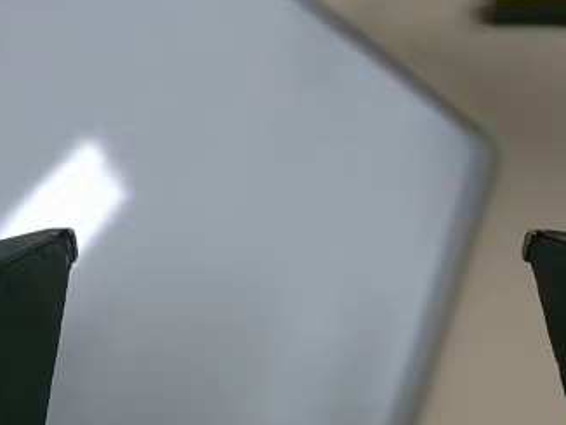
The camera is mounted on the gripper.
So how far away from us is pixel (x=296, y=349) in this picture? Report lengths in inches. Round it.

I'd say 8 inches.

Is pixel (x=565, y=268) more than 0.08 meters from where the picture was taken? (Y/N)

Y

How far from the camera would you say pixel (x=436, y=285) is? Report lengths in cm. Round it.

25 centimeters.

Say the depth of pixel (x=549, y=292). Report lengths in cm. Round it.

About 10 centimeters from the camera.

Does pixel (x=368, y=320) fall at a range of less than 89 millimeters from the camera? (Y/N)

N

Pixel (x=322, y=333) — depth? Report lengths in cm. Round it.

Depth: 21 centimeters.

